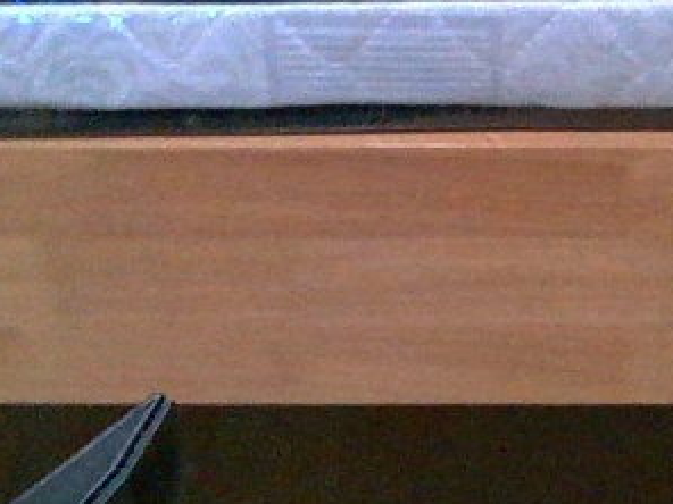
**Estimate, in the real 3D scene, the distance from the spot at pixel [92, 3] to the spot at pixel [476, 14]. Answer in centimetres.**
about 17.9 cm

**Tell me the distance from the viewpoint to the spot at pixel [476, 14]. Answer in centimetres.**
about 41.5 cm

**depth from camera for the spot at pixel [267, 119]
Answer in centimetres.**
about 44.9 cm

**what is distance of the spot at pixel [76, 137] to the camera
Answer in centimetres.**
about 46.4 cm

